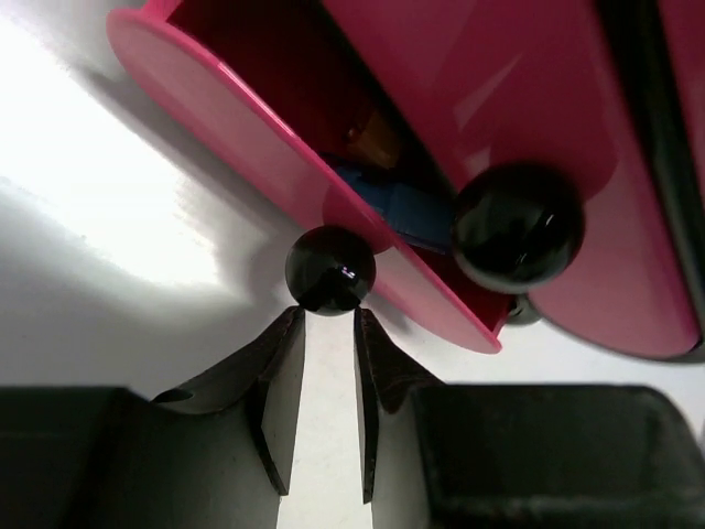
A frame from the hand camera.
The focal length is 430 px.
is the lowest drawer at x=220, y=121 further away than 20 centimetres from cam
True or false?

false

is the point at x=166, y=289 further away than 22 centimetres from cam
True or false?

false

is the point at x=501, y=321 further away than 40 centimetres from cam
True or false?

false

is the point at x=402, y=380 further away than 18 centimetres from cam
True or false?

false

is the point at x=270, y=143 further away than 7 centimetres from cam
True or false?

true

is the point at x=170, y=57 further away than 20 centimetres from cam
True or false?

false

